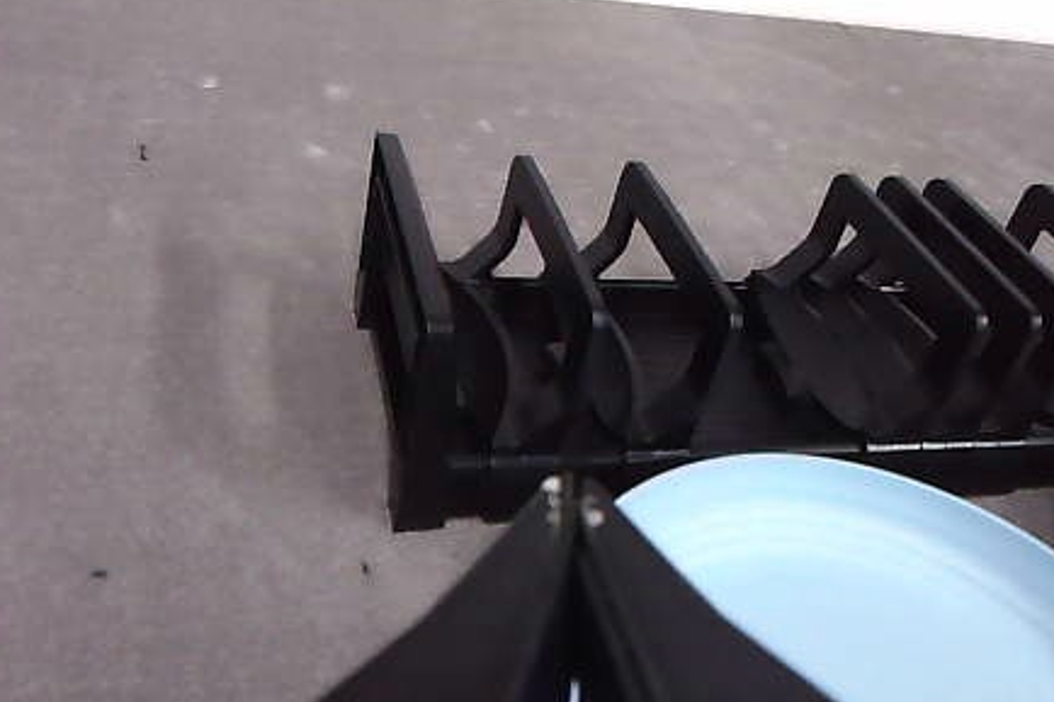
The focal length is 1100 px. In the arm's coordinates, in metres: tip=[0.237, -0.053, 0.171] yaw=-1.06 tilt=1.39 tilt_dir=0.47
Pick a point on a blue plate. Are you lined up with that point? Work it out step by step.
Blue plate: at (928, 615)
Where the gripper would land if lowered straight down: below the picture
Gap right in the picture ≈ 0.150 m
Gap up in the picture ≈ 0.167 m
Picture right, in the arm's axes = (cos(yaw), sin(yaw)) = (cos(-1.06), sin(-1.06)) = (0.489, -0.872)
Picture up, in the arm's axes = (-sin(yaw), cos(yaw)) = (0.872, 0.489)
Move = gap right × picture right + gap up × picture up = 0.150 × (0.489, -0.872) + 0.167 × (0.872, 0.489) = (0.219, -0.049) m
Target = tip + move = (0.237, -0.053) + (0.219, -0.049) = (0.456, -0.102) m
Distance to move = √(0.219² + (-0.049)²) = 0.224 m
Lined up (within 0.02 m)? 0.224 ≥ 0.02, so no
